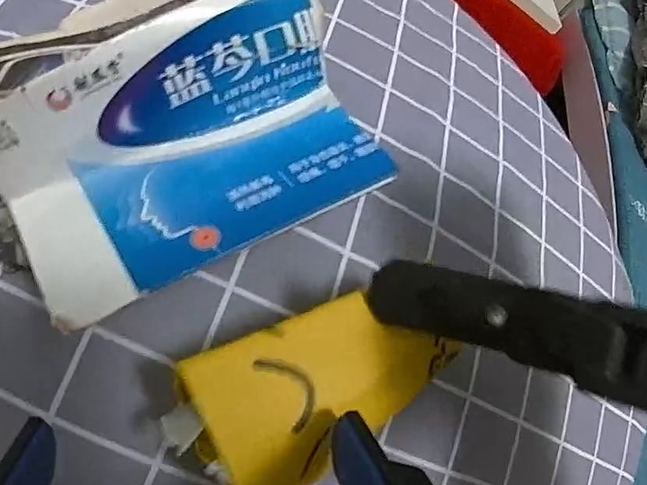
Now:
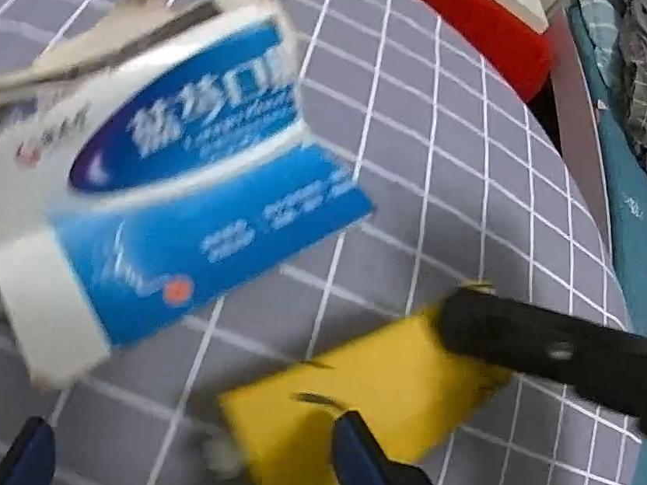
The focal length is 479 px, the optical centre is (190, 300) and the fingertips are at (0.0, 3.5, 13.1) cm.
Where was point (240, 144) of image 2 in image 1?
[266, 104]
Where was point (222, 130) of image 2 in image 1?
[249, 88]
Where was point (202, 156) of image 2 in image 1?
[229, 112]
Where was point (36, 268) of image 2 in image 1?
[60, 216]
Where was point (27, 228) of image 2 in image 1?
[52, 177]
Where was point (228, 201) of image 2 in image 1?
[252, 158]
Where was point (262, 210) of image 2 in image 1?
[287, 167]
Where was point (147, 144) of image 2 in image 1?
[177, 96]
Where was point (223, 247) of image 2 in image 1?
[250, 199]
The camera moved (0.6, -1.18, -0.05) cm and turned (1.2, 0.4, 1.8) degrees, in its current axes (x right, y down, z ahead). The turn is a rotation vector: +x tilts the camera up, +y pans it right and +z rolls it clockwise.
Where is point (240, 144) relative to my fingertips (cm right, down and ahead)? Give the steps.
Match in image 1: (266, 104)
Lens distortion: too large to triangulate
Estimated depth ≈ 14.9 cm
Right of the camera ≈ 1.6 cm
Down from the camera ≈ -5.1 cm
Offset = (right, down, depth) − fingertips = (1.6, -5.1, 14.9) − (0.0, 3.5, 13.1) = (1.6, -8.6, 1.8) cm
Would closing now pinch that exact spot? no
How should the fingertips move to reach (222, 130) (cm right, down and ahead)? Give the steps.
Match in image 1: (249, 88)
Lens distortion: too large to triangulate
Estimated depth ≈ 14.4 cm
Right of the camera ≈ 1.0 cm
Down from the camera ≈ -5.4 cm
Offset = (right, down, depth) − fingertips = (1.0, -5.4, 14.4) − (0.0, 3.5, 13.1) = (1.0, -8.9, 1.3) cm
Would closing now pinch that exact spot? no
